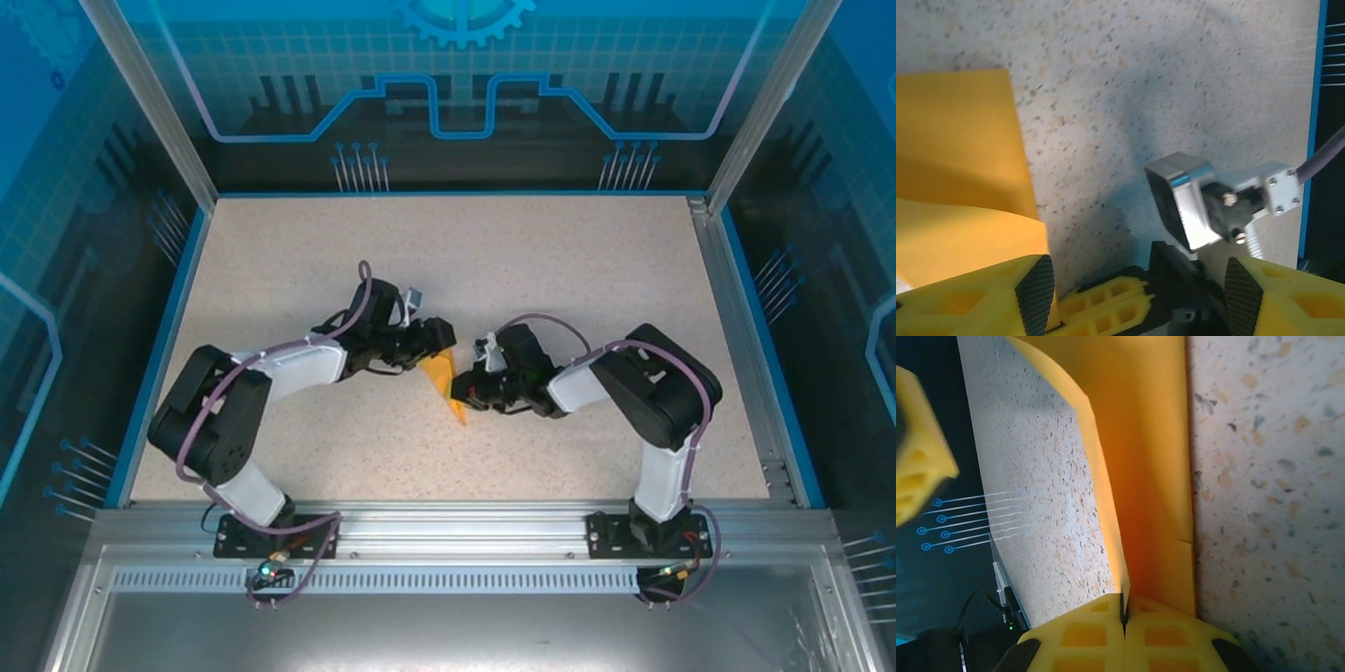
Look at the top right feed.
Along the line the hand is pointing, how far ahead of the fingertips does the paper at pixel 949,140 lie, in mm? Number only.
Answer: 40
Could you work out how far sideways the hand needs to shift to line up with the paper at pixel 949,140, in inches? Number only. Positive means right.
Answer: -2.9
